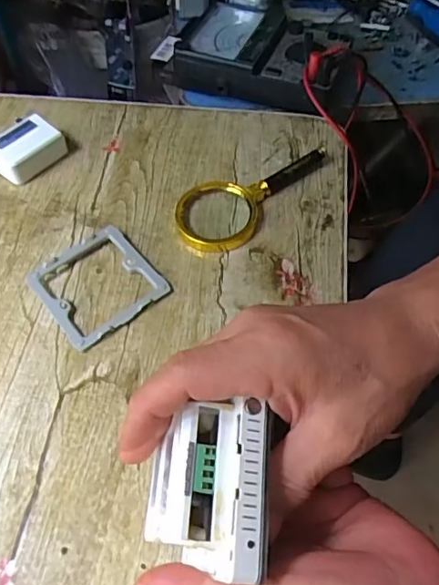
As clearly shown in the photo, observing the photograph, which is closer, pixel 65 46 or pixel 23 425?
pixel 23 425

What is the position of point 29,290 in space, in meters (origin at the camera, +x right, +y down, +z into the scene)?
(-0.149, -0.002, 0.404)

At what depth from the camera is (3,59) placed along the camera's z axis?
2.328 feet

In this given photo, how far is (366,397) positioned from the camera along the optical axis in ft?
0.784

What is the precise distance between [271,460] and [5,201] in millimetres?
347

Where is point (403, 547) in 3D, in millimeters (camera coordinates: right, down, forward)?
(86, 120, 249)

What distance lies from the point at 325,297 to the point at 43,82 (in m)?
0.575

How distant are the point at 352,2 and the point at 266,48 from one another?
21.2 cm

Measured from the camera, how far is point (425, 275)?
29.0cm

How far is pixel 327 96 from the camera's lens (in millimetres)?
531

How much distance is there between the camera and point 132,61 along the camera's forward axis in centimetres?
81.7

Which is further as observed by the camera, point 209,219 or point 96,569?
point 209,219

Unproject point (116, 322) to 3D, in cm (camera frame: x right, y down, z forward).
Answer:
(-7.7, 2.2, 38.6)

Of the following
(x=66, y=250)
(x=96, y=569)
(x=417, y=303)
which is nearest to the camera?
(x=417, y=303)

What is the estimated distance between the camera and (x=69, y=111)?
1.737 feet

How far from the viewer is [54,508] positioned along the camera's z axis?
0.318 m

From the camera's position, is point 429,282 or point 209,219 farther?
point 209,219

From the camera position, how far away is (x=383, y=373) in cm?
24.2

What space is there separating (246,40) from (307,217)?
0.756 ft

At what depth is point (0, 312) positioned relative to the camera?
0.398 m

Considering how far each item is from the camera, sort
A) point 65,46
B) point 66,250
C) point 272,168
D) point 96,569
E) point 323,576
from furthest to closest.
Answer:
point 65,46 > point 272,168 > point 66,250 > point 96,569 > point 323,576

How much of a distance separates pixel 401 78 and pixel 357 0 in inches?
6.25

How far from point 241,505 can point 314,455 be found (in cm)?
4.0
